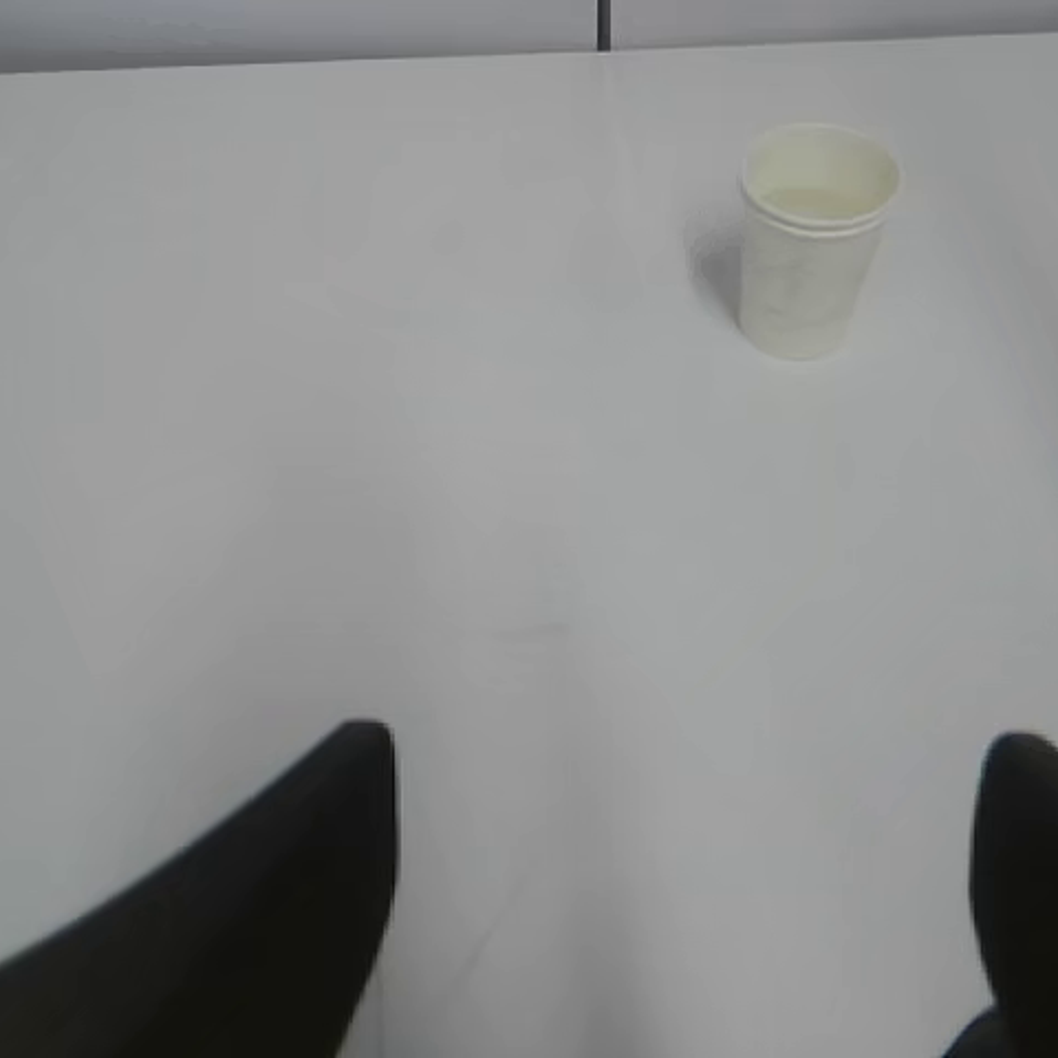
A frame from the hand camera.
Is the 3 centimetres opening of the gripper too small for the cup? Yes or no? Yes
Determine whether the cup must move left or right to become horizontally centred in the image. Left
